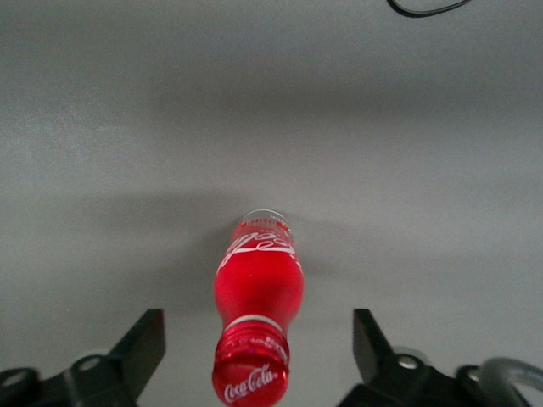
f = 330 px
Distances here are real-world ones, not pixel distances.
[request] How far from the spot at (133, 102) is the spot at (101, 138)?
[reply] Looks like 0.041 meters.
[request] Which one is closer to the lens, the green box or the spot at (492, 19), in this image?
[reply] There isn't a green box in this view.
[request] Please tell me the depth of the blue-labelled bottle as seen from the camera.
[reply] I can't tell, because I don't see any blue-labelled bottle.
[request] Give a pixel on the coke bottle, and its distance along the optical axis in m.
[reply] (256, 305), 0.144 meters
